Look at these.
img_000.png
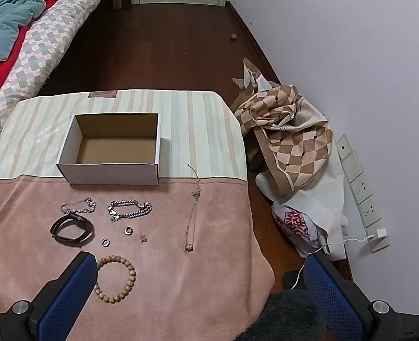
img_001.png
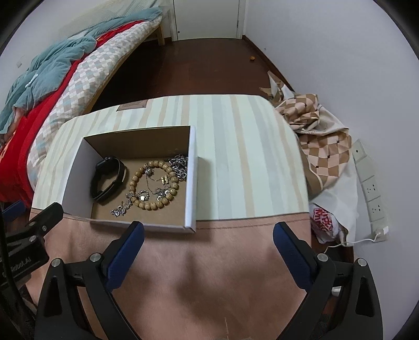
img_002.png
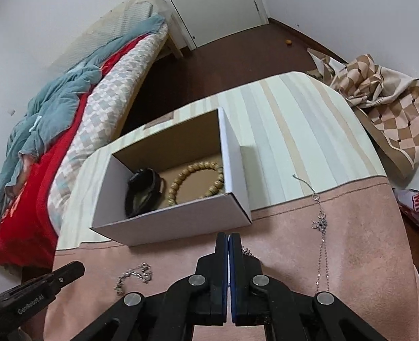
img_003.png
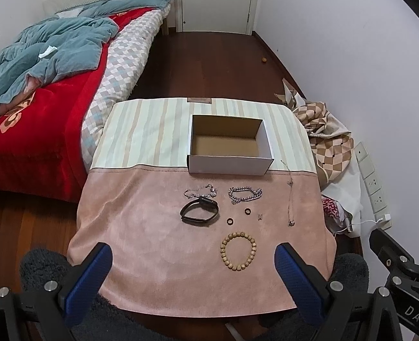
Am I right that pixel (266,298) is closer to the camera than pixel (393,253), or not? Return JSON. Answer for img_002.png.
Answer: {"answer": true}
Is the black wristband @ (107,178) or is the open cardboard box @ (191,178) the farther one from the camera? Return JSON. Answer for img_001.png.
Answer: {"answer": "black wristband"}
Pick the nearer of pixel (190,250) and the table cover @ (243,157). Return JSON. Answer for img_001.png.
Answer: {"answer": "pixel (190,250)"}
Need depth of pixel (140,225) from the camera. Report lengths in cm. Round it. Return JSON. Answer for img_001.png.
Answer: {"answer_cm": 10}
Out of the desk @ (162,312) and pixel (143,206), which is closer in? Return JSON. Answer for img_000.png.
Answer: {"answer": "desk @ (162,312)"}
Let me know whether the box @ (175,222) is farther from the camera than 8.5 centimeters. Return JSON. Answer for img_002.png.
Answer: {"answer": true}
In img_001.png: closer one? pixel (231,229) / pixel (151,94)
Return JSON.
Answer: {"answer": "pixel (231,229)"}
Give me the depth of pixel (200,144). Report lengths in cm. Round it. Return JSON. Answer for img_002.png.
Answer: {"answer_cm": 28}
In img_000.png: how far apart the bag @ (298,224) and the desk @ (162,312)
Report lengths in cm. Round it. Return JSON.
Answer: {"answer_cm": 55}
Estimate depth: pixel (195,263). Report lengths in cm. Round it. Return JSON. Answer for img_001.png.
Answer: {"answer_cm": 19}
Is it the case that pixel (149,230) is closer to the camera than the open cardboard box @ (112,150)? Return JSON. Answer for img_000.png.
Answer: {"answer": true}
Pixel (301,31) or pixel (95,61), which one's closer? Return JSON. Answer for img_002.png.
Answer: {"answer": "pixel (301,31)"}
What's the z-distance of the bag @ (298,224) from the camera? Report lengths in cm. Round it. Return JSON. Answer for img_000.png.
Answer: {"answer_cm": 75}
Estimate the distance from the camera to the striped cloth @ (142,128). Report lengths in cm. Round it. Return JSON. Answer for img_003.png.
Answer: {"answer_cm": 50}
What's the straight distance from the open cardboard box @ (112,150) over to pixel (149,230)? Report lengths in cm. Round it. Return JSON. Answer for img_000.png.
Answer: {"answer_cm": 19}
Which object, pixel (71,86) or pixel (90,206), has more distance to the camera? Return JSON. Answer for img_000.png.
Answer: {"answer": "pixel (71,86)"}
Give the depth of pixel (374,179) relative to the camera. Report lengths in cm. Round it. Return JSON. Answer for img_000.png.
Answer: {"answer_cm": 69}
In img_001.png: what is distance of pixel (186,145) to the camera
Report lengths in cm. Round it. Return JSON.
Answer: {"answer_cm": 22}
